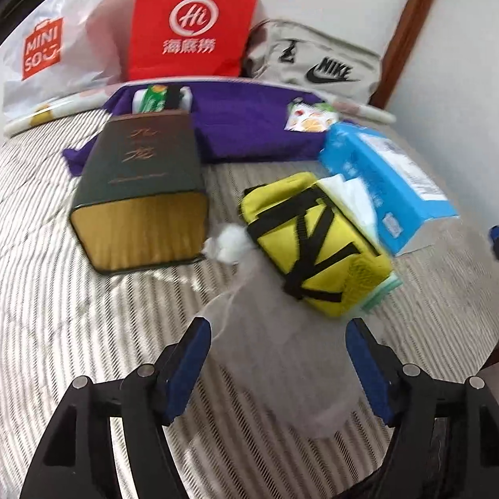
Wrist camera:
[INFO] the yellow pouch @ 329,265 span across (cm): 10
[INFO] distance camera to the yellow pouch @ 329,265 (cm): 15
